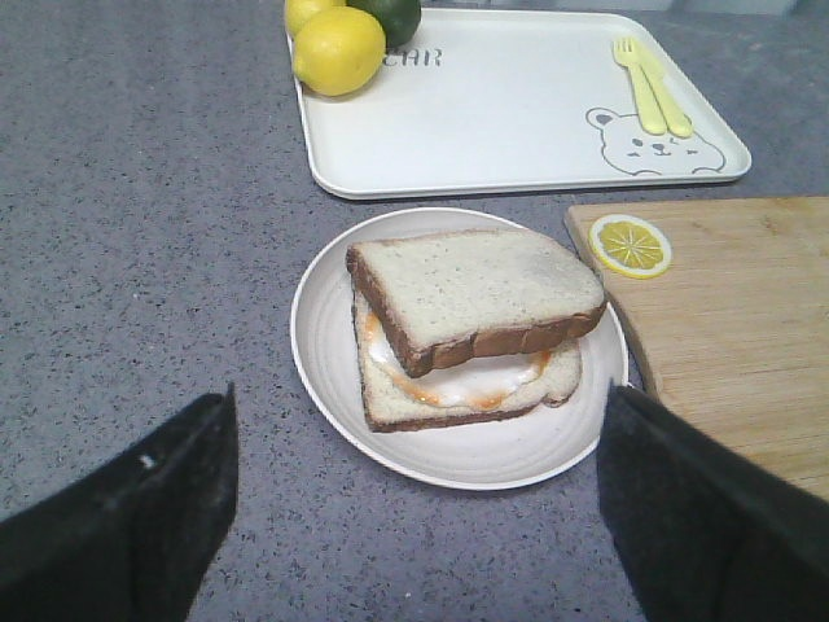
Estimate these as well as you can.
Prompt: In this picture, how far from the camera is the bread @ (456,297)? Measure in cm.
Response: Measured from the camera, the bread @ (456,297) is 35.2 cm away.

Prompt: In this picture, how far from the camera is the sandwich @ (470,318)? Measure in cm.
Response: Measured from the camera, the sandwich @ (470,318) is 33.7 cm away.

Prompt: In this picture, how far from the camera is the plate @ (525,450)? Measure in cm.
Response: Measured from the camera, the plate @ (525,450) is 35.1 cm away.

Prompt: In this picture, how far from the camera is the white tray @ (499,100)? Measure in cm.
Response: Measured from the camera, the white tray @ (499,100) is 57.5 cm away.

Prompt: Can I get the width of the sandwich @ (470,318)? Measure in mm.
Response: To fit around the sandwich @ (470,318), the fingers should spread 141 mm.

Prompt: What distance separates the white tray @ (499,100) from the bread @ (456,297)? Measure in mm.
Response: The straight-line distance between the white tray @ (499,100) and the bread @ (456,297) is 287 mm.

